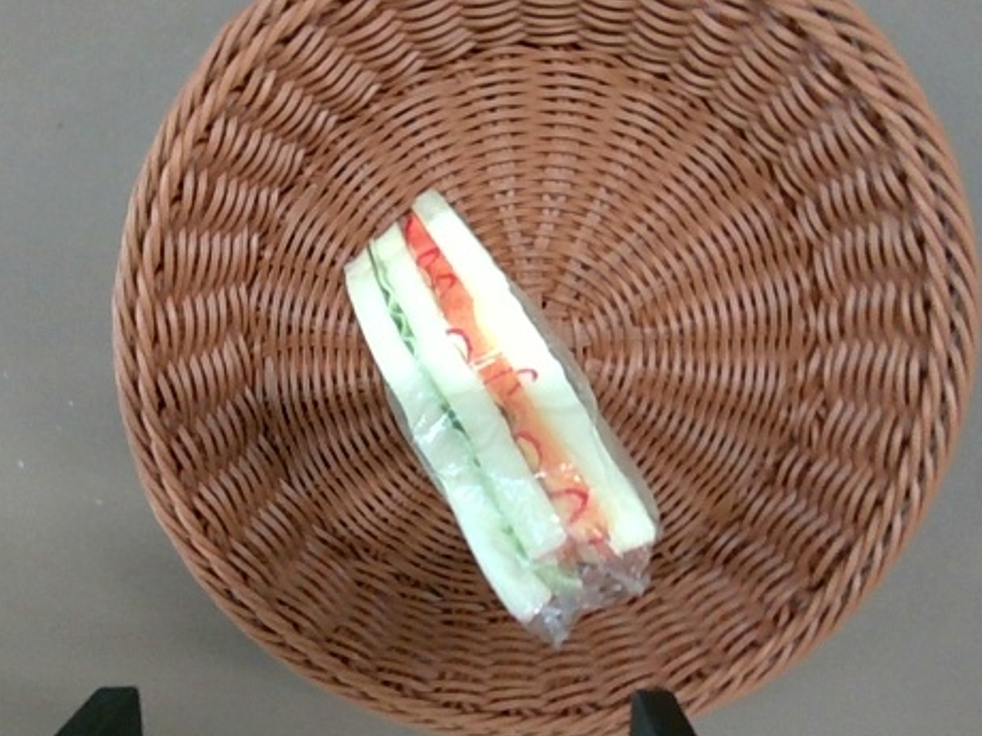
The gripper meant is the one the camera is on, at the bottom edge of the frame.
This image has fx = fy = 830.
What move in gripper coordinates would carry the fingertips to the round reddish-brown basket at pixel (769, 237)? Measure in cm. Right: 13.1 cm, up: 10.1 cm, forward: 16.4 cm.
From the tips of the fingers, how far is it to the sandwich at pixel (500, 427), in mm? 92 mm.
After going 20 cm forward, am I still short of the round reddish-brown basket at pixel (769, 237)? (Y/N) N.
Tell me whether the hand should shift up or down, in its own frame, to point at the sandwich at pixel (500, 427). Up.
